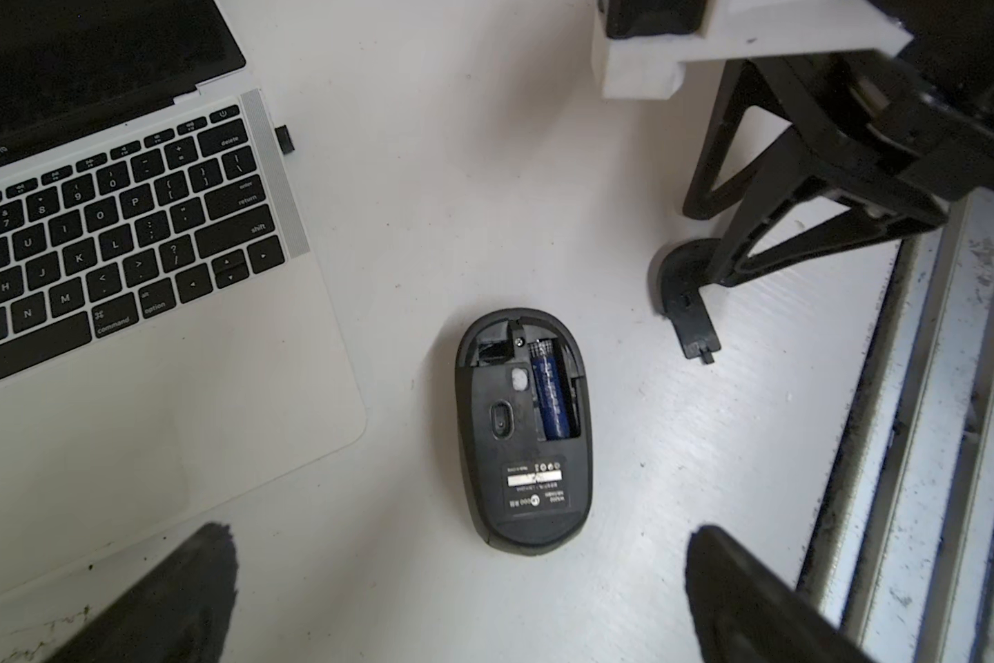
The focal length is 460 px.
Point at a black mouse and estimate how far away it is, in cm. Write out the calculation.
Position in the image: (522, 434)
Edge pixels: (459, 438), (591, 425)
Apparent size = √((591 - 459)² + (438 - 425)²) = 133 px
Physical size ≈ 5.6 cm
Depth = focal length × physical size / apparent size = 460 × 5.6 / 133 = 19.4 cm
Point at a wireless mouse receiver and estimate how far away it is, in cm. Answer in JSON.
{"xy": [286, 140], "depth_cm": 26.4}
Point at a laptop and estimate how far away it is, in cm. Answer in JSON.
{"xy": [18, 233], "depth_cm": 24.9}
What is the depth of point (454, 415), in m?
0.222
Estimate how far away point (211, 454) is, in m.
0.217
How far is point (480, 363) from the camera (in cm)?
20.1
